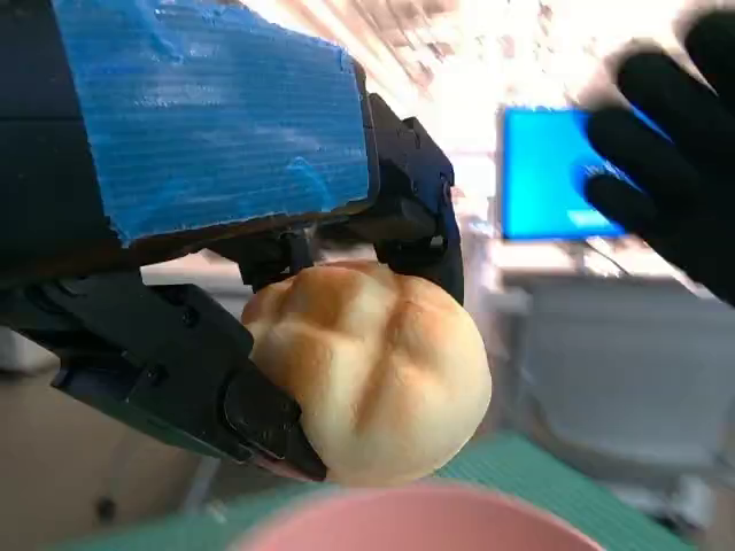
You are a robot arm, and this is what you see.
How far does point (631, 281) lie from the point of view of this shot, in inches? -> It's roughly 38 inches from the lens.
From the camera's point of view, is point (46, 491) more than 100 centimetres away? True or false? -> True.
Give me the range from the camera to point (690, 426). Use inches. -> Around 35 inches.
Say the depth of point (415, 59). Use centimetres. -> Its depth is about 477 centimetres.
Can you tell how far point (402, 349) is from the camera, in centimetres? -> Estimated at 12 centimetres.
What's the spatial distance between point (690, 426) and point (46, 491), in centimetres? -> I get 178 centimetres.
